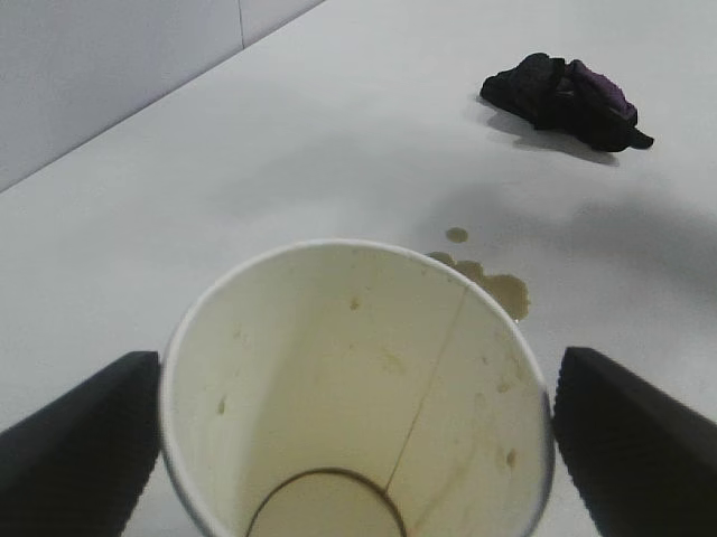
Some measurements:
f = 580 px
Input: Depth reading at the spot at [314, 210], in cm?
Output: 34.4
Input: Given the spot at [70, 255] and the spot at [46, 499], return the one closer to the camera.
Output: spot at [46, 499]
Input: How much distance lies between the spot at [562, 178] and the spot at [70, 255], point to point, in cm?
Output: 29.5
